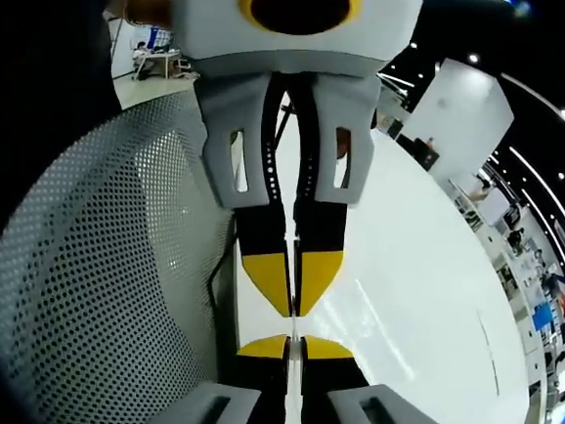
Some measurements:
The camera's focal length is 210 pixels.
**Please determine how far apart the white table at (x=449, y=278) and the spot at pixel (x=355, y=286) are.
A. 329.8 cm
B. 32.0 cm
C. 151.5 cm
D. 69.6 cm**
B.

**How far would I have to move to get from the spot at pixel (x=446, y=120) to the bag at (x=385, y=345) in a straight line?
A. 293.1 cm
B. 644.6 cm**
A.

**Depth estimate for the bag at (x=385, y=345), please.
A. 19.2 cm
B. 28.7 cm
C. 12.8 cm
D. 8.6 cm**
A.

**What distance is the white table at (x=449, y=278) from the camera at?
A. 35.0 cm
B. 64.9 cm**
A.

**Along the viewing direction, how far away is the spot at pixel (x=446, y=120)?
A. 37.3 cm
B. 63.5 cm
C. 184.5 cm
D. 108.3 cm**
C.

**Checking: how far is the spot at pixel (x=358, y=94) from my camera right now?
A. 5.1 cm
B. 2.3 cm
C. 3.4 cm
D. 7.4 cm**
D.

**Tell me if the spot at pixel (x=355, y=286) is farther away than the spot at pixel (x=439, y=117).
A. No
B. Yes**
A.

